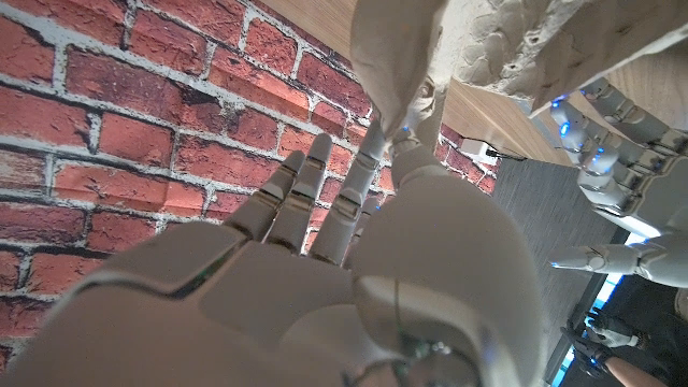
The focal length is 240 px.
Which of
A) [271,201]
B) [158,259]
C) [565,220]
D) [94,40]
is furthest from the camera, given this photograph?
[565,220]

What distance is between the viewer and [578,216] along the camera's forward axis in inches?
62.10

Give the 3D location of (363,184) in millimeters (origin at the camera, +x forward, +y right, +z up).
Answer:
(138, 9, 9)

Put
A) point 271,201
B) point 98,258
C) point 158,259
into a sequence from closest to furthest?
point 158,259
point 271,201
point 98,258

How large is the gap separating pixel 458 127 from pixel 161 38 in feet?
2.317

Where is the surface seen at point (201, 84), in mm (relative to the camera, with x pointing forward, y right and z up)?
(385, -236, 175)

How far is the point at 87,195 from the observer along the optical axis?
356 mm

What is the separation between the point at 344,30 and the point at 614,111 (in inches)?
13.37

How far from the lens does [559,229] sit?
5.396 feet

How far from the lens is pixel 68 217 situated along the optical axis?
35.3 centimetres

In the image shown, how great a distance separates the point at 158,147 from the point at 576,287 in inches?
86.36

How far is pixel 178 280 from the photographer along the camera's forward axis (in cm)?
5.8

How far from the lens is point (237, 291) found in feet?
0.194

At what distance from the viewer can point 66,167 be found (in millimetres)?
337

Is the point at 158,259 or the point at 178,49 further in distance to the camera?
the point at 178,49

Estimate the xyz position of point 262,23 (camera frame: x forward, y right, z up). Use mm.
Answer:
(394, -141, 272)

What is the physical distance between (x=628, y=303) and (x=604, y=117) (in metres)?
1.721

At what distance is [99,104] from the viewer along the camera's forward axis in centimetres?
33.2

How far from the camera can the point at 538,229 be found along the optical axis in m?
1.736

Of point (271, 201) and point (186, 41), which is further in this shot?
point (186, 41)

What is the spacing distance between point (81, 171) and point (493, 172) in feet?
3.926

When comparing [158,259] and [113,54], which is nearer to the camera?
[158,259]

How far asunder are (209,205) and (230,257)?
0.426 metres
